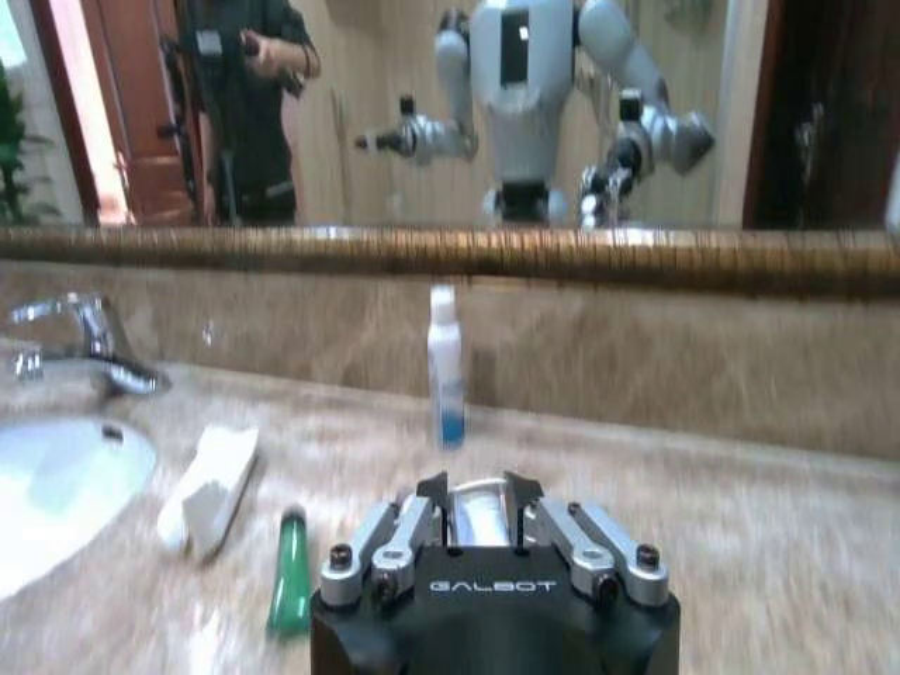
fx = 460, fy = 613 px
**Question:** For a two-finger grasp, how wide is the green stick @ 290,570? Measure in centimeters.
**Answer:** about 2.8 centimeters

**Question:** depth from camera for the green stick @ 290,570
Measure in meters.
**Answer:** about 0.382 meters

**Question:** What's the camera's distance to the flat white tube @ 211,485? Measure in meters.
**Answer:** about 0.424 meters

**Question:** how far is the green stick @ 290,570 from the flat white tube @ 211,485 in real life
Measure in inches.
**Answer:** about 4.2 inches

